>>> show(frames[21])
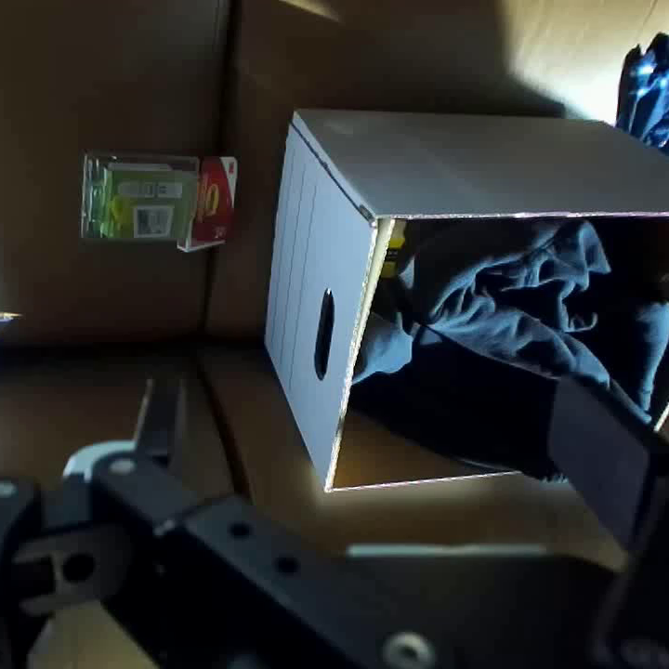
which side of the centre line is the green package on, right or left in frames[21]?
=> left
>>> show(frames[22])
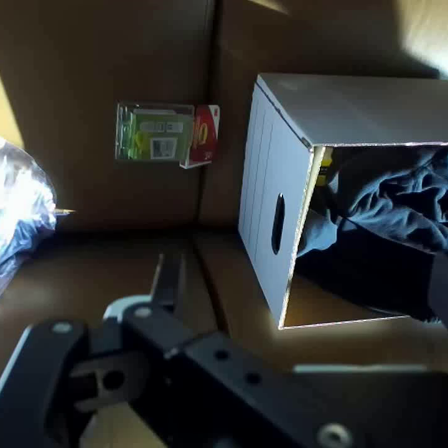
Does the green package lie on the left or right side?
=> left
